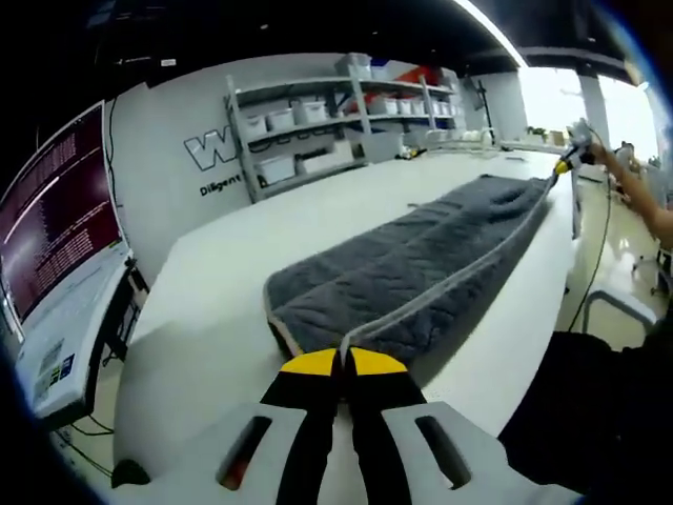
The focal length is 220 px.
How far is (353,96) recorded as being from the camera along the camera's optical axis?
2.841m

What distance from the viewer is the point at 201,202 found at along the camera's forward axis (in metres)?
2.217

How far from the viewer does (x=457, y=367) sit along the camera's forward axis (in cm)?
13.3

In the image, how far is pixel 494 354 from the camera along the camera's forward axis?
130 millimetres

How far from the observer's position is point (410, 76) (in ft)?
11.178

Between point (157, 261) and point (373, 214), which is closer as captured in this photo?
point (373, 214)

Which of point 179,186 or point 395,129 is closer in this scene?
point 179,186

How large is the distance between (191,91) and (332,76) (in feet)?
6.771

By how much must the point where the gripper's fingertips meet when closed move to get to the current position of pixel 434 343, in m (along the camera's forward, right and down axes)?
(0.022, 0.073, 0.018)

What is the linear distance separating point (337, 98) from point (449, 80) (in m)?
2.921

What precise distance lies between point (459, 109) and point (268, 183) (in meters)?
4.455

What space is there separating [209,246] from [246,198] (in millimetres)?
2180

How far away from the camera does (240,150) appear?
229.4 centimetres

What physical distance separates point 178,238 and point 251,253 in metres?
2.406

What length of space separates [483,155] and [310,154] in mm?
2319

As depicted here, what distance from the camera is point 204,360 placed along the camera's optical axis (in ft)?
0.627

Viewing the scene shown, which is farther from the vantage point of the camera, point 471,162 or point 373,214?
point 471,162

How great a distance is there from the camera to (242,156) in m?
2.328

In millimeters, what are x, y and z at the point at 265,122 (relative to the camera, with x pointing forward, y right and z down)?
(2097, -847, -1451)

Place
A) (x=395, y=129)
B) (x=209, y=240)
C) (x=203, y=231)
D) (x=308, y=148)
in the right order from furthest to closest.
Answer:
1. (x=395, y=129)
2. (x=308, y=148)
3. (x=203, y=231)
4. (x=209, y=240)

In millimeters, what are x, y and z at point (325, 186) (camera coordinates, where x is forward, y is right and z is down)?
(973, -71, -294)

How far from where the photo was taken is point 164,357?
197mm

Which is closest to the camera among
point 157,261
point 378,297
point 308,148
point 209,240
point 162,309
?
point 378,297

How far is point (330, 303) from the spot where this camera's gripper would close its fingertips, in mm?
83

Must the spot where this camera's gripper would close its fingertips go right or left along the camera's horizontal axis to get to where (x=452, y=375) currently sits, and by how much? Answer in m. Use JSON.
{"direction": "right", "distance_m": 0.084}

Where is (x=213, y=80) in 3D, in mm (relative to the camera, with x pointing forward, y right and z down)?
(1817, -1591, -2147)

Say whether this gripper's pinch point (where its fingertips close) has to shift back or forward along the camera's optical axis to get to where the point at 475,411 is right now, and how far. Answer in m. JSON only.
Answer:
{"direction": "back", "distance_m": 0.028}
